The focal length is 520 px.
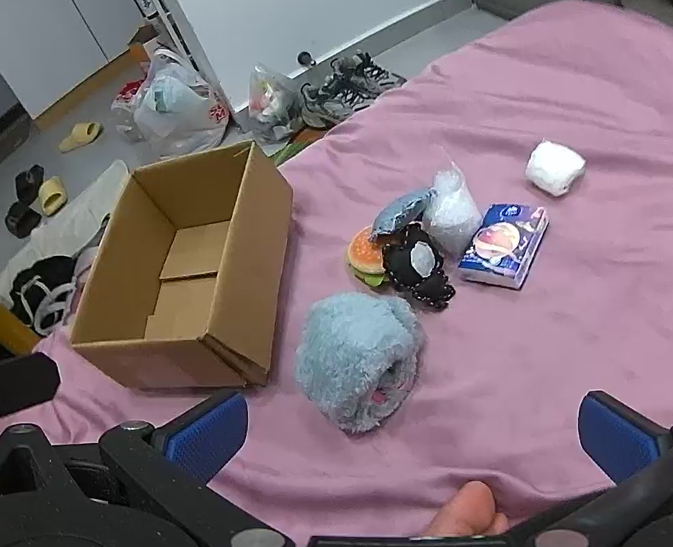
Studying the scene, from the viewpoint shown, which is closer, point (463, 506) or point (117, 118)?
point (463, 506)

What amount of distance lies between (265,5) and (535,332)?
1.250m

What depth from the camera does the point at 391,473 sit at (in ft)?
1.006

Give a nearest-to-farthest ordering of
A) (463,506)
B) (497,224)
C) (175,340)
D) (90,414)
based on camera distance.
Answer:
1. (463,506)
2. (175,340)
3. (497,224)
4. (90,414)

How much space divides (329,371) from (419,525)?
0.362ft

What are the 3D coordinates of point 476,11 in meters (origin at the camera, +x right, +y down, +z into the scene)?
(0.439, -0.871, 1.510)

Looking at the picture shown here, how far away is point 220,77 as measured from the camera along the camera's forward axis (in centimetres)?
133.4

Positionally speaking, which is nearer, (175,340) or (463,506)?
(463,506)

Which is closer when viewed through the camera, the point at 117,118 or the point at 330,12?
the point at 330,12

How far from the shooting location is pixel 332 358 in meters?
0.315

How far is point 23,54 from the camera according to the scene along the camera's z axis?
1.877 meters

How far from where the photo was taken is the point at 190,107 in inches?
51.52

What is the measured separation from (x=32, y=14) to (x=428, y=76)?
2124 millimetres

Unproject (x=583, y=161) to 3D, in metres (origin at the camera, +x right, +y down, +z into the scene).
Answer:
(0.204, -0.094, 0.389)

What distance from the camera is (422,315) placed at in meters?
0.388

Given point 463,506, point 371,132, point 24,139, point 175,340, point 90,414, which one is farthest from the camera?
point 24,139

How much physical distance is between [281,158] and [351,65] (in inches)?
12.06

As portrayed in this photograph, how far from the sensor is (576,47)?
505 mm

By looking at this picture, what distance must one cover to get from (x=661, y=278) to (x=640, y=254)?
2.8 cm

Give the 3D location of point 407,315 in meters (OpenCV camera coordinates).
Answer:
(0.048, 0.028, 0.349)

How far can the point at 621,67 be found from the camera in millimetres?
461

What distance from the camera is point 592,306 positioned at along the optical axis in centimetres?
33.1

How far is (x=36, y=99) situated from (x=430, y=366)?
2.422 meters
